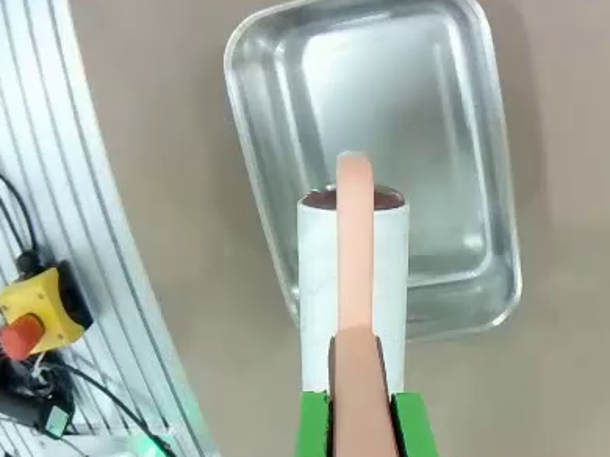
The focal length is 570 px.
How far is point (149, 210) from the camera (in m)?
0.35
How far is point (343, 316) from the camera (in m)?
0.17
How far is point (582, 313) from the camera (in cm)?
35.4
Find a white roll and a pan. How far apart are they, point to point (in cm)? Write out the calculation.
White roll: at (321, 288), depth ~ 19.4 cm
Pan: at (444, 61), depth ~ 29.7 cm
Difference across the image ~ 13.8 cm
Depth difference = 29.7 - 19.4 = 10.3 cm
Total distance = sqrt(difference across the image**2 + depth difference**2) = sqrt(13.8**2 + 10.3**2) = 17.2 cm
